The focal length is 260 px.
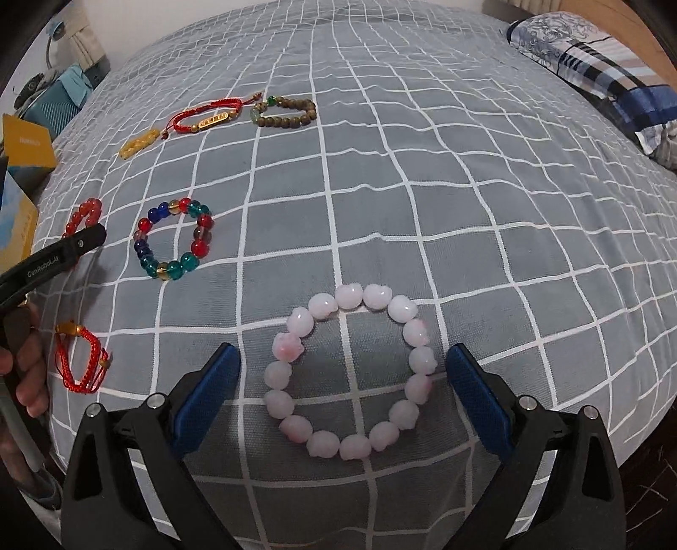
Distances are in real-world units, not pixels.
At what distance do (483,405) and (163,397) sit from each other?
104 millimetres

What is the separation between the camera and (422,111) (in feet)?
0.621

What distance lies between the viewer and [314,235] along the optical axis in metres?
0.131

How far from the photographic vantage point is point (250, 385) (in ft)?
0.304

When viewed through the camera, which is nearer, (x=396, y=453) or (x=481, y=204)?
(x=396, y=453)

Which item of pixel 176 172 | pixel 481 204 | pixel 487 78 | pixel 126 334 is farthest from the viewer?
pixel 487 78

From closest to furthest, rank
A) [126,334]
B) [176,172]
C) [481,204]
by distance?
1. [126,334]
2. [481,204]
3. [176,172]

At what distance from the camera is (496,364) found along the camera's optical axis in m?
0.098

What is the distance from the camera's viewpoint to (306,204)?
14.0 cm

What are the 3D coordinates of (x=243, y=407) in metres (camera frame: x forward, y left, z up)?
(0.088, 0.041, -0.052)

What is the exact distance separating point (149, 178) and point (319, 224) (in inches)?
6.44

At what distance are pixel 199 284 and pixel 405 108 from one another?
0.691ft

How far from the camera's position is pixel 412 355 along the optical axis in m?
0.100

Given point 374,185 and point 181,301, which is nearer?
point 181,301

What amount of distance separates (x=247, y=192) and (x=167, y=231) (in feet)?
0.199

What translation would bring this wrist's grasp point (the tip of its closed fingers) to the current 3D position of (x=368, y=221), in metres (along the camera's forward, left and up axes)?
(0.006, -0.011, 0.065)

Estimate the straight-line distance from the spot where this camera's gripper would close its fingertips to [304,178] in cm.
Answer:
10.1

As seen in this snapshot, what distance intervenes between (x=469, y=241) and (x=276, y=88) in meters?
0.241

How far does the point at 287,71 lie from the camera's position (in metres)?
0.243

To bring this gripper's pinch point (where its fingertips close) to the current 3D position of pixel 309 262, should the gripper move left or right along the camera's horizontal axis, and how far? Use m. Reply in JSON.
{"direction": "left", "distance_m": 0.018}

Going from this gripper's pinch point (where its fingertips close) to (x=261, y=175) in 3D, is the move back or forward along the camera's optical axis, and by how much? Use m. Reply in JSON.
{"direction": "forward", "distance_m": 0.025}

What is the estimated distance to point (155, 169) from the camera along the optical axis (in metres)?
0.166

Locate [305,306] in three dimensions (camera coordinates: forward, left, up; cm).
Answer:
(11.1, 1.8, -1.3)

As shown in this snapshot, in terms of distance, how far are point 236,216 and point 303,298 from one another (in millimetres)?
68

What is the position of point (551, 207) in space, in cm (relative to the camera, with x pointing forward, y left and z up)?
(14.3, -15.2, 5.1)

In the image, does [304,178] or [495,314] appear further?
[304,178]

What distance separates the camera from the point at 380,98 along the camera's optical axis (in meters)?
0.198
